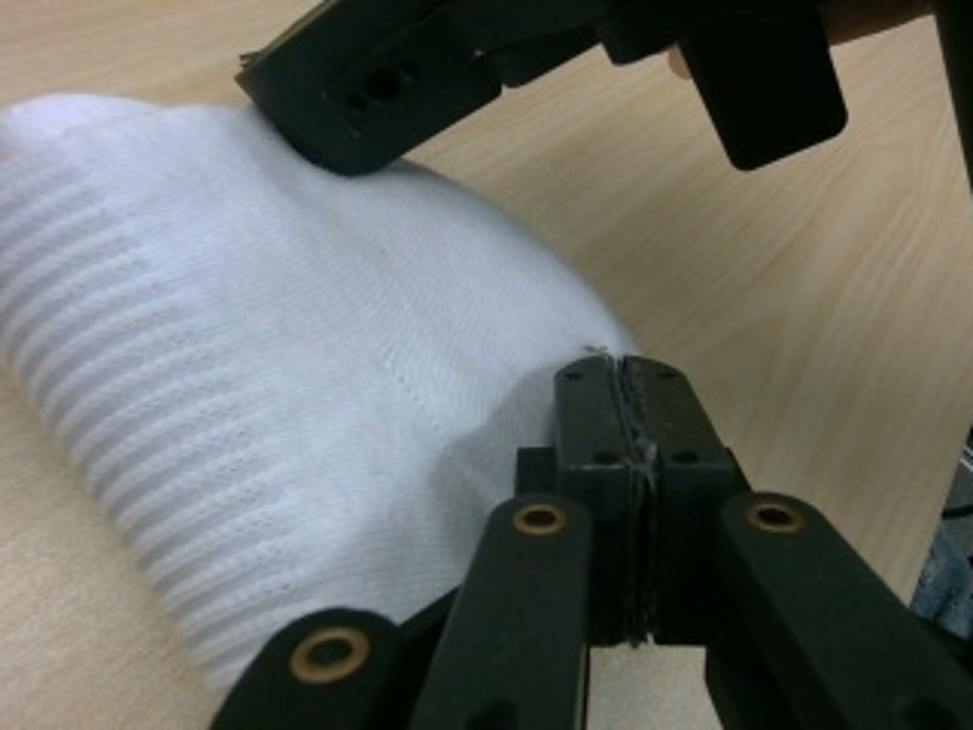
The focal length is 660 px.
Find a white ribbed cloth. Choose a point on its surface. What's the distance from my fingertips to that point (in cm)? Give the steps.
Where the fingertips would meet: at (618, 409), depth ≈ 11.4 cm
White ribbed cloth: at (287, 333), depth ≈ 8.3 cm
Forward = object depth - fingertip depth = 8.3 - 11.4 = -3.1 cm
Right of the fingertips ≈ -4.4 cm
Down from the fingertips ≈ -1.2 cm
Straight-line distance = √(forward² + right² + down²) = √((-3.1)² + (-4.4)² + (-1.2)²) = 5.5 cm
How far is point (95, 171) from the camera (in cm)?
7.5
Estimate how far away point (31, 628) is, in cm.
8.7
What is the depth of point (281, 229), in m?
0.088
